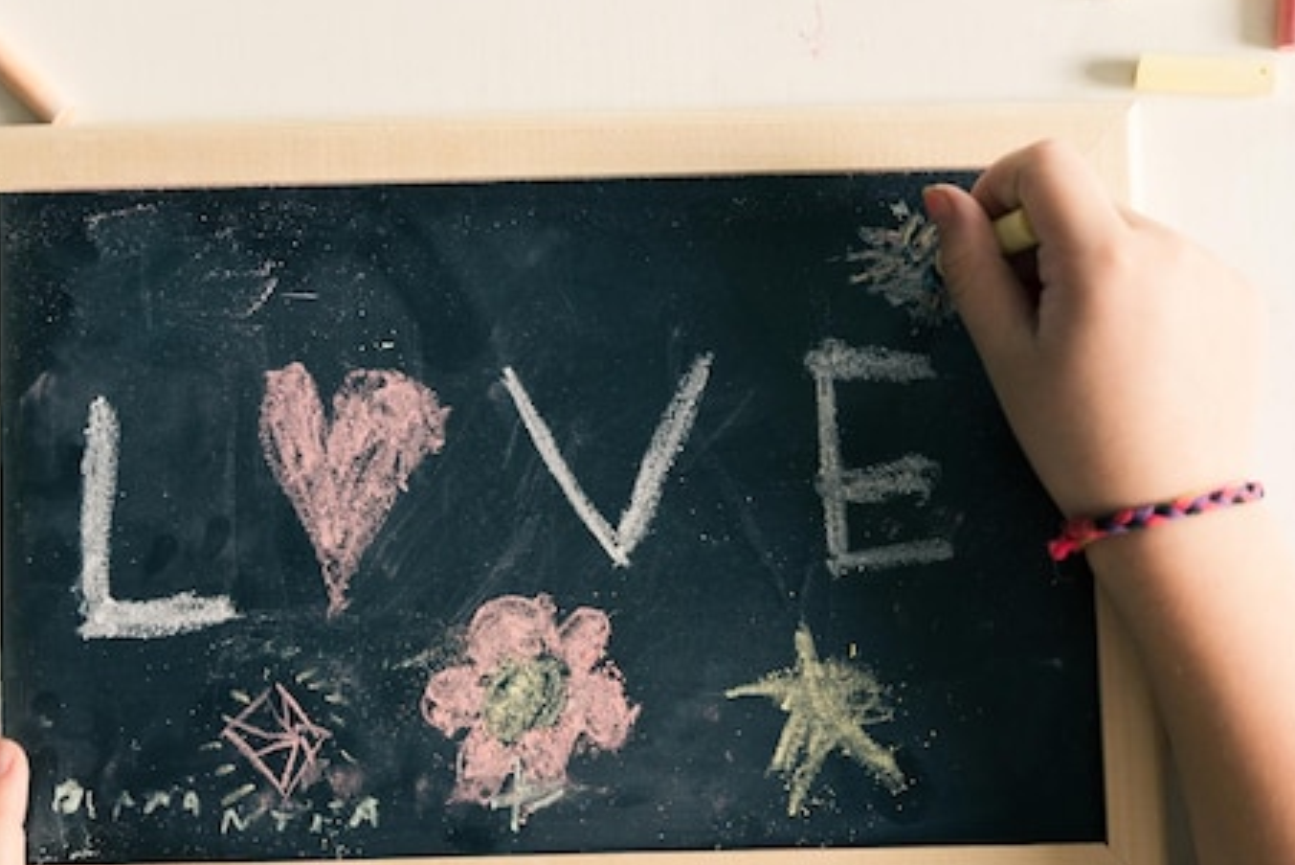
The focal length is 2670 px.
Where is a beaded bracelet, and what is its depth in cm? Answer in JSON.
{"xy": [1147, 518], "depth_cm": 67.8}
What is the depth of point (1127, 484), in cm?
67.9
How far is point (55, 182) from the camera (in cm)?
70.3
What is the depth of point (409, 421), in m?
0.70
